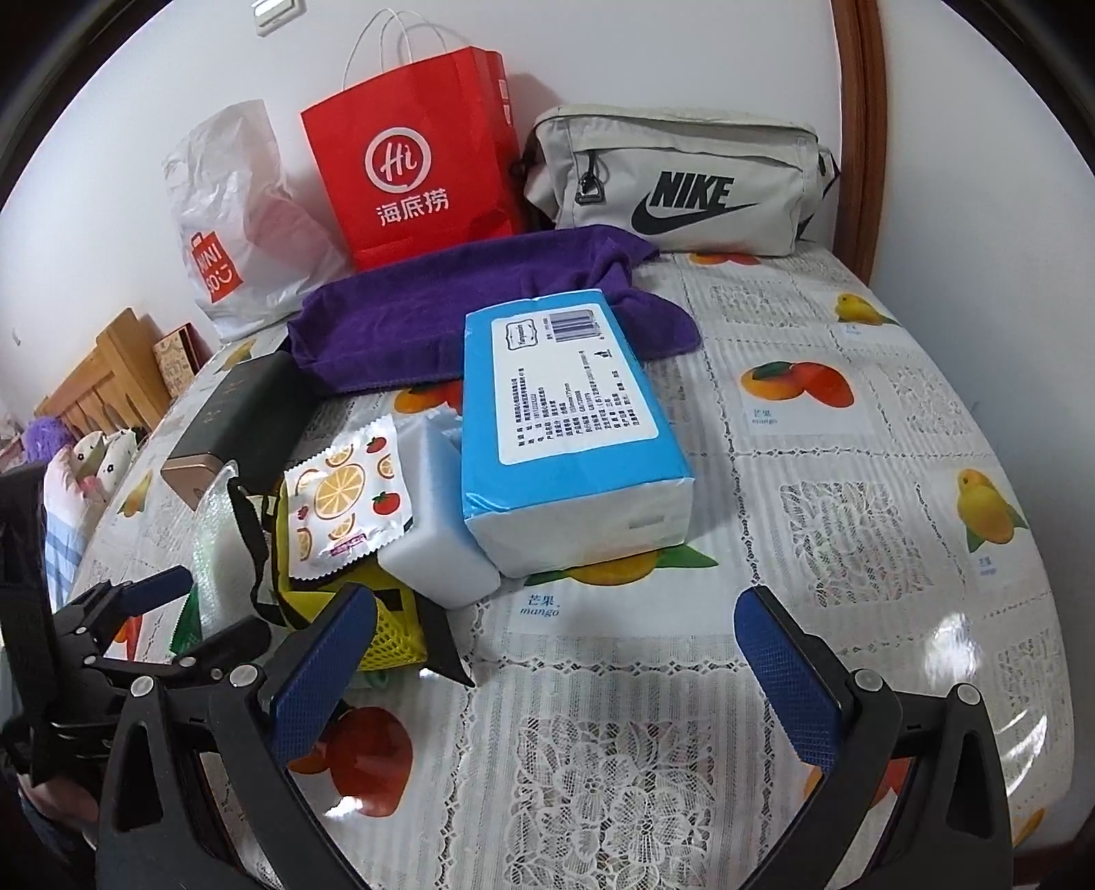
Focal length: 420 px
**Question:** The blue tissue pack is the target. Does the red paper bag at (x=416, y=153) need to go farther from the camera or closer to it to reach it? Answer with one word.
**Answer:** closer

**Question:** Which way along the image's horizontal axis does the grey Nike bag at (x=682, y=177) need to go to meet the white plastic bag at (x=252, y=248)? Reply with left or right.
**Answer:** left

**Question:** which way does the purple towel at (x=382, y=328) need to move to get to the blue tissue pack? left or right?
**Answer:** right

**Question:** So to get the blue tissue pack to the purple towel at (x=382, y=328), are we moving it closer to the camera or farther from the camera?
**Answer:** farther

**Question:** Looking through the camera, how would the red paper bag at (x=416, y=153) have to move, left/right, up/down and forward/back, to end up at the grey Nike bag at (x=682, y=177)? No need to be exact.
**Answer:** right: 29 cm; down: 5 cm; back: 1 cm

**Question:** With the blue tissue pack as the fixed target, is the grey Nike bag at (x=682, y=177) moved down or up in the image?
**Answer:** down

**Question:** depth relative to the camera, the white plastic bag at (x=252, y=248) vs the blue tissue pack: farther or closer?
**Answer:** farther

